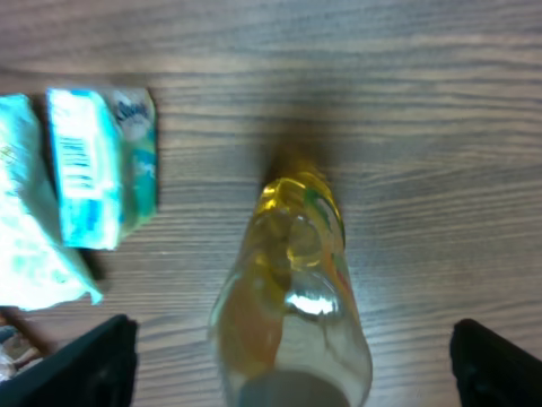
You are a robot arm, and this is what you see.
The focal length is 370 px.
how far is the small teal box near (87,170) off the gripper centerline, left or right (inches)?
left by 4 in
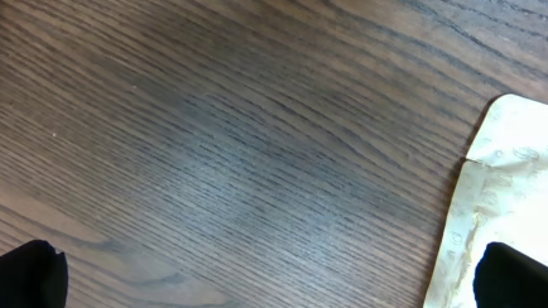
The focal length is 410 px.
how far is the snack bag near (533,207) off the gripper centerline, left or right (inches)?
right by 4 in
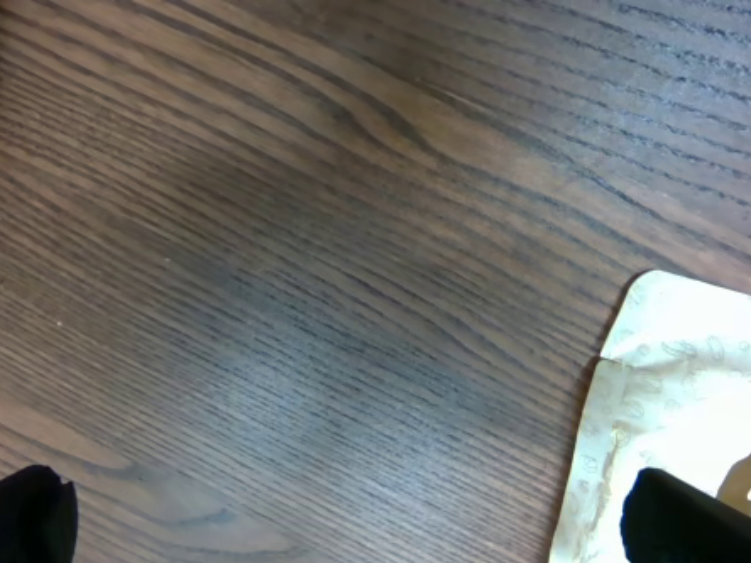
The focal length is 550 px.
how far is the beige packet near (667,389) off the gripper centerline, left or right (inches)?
right by 4 in
